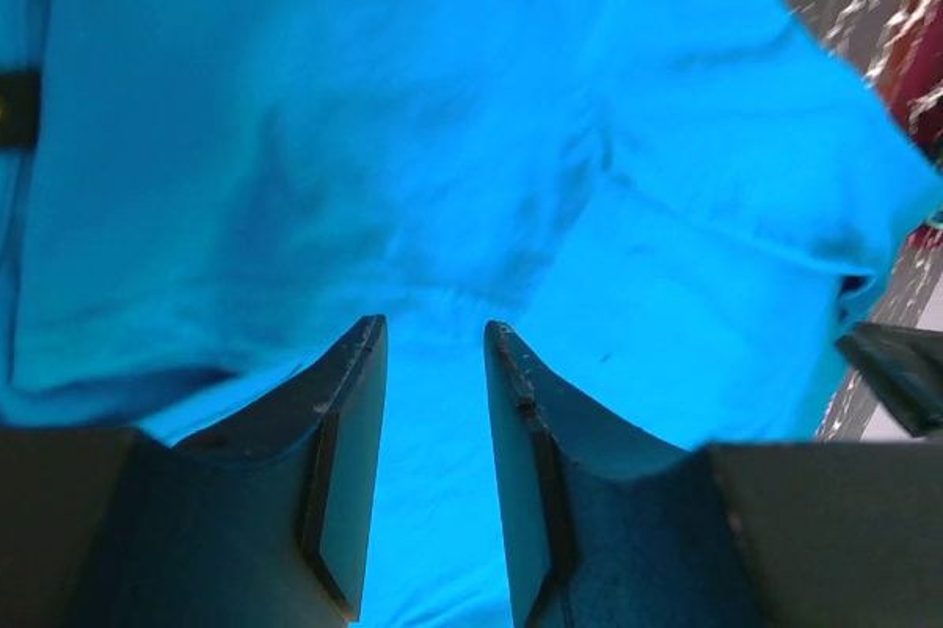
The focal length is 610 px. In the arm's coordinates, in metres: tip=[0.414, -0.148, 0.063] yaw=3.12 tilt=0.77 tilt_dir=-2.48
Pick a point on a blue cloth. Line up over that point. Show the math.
Blue cloth: at (446, 102)
Going straight down, the gripper lands at: (336, 266)
Gap right in the picture ≈ 0.038 m
Gap up in the picture ≈ 0.046 m
Picture right, in the arm's axes = (cos(yaw), sin(yaw)) = (cos(3.12), sin(3.12)) = (-1.000, 0.022)
Picture up, in the arm's axes = (-sin(yaw), cos(yaw)) = (-0.022, -1.000)
Move = gap right × picture right + gap up × picture up = 0.038 × (-1.000, 0.022) + 0.046 × (-0.022, -1.000) = (-0.039, -0.045) m
Target = tip + move = (0.414, -0.148) + (-0.039, -0.045) = (0.375, -0.193) m
Length of the move = √((-0.039)² + (-0.045)²) = 0.060 m
Lined up before the move (within 0.02 m)? 0.060 ≥ 0.02, so no
